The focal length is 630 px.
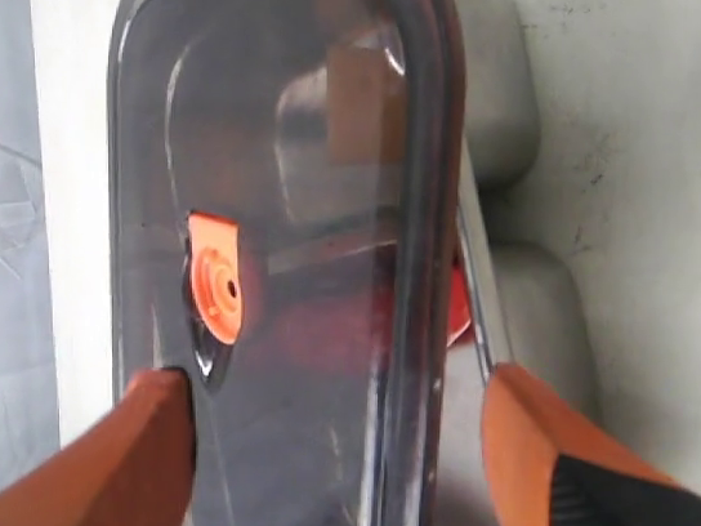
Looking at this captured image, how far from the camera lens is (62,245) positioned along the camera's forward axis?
49.8 centimetres

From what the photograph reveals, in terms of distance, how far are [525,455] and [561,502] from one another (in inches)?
0.51

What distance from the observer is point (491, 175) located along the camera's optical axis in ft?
0.616

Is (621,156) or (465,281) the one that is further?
(621,156)

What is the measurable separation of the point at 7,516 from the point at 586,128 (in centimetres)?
16.1

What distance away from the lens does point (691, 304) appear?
0.534 ft

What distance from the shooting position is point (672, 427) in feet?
0.559

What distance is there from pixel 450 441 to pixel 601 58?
136 millimetres

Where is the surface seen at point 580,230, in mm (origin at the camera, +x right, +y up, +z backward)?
(65, 9, -181)

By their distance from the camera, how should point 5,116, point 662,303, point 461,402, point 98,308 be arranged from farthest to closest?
point 5,116, point 98,308, point 461,402, point 662,303

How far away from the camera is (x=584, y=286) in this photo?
0.600 ft

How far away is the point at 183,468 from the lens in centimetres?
11.0

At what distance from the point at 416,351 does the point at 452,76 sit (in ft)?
0.173

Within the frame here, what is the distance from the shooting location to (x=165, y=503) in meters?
0.102

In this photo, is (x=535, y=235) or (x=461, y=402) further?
(x=461, y=402)

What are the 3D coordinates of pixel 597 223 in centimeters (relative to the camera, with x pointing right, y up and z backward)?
(6.8, 1.1, -17.7)

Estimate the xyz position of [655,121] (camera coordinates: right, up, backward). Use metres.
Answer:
(0.077, 0.036, -0.163)

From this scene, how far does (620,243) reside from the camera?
0.569 feet

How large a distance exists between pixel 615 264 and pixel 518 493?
9.3 cm

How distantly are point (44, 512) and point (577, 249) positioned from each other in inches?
5.98

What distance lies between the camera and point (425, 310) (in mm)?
124

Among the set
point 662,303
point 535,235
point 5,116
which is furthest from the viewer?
point 5,116

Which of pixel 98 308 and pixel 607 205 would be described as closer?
pixel 607 205
